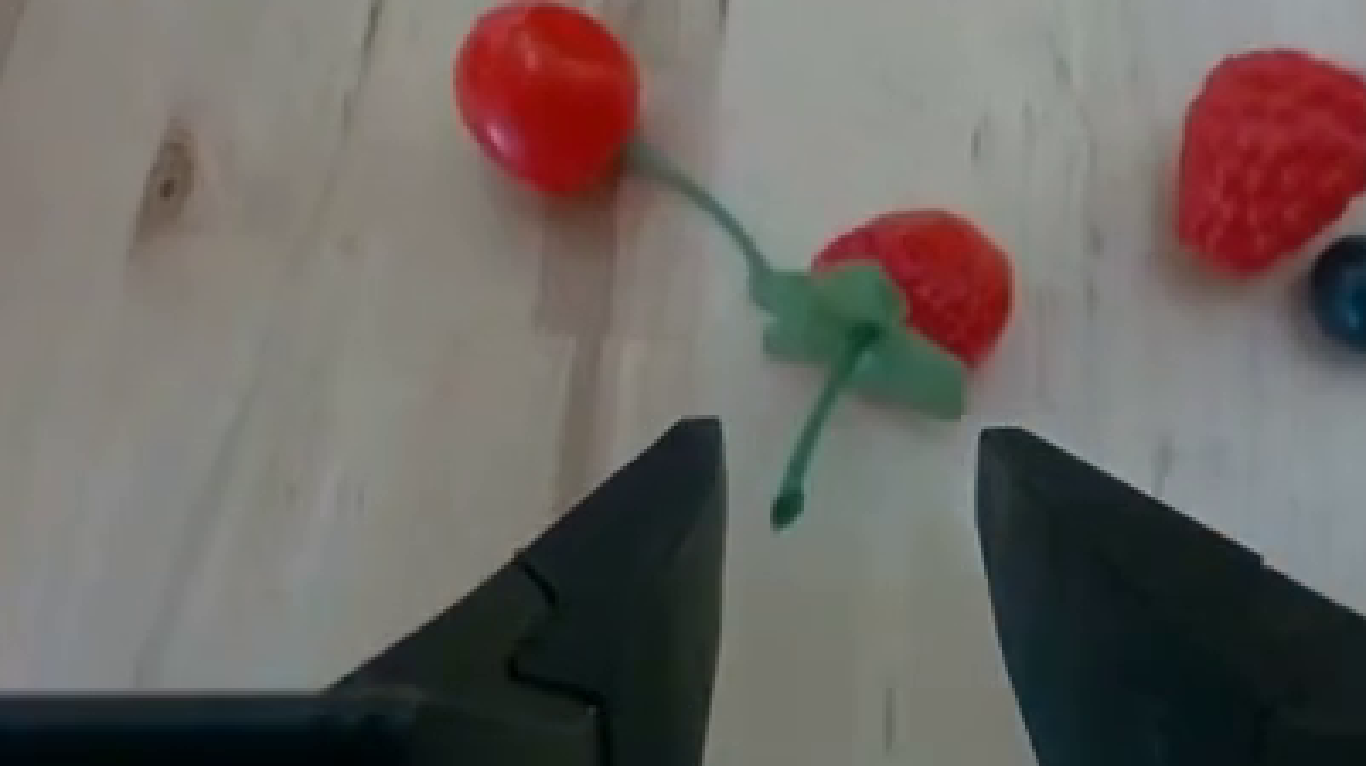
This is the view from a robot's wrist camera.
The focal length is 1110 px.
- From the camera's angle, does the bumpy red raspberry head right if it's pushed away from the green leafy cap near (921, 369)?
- yes
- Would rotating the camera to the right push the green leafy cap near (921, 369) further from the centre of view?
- no
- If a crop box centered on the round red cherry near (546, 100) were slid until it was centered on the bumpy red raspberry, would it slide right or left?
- right
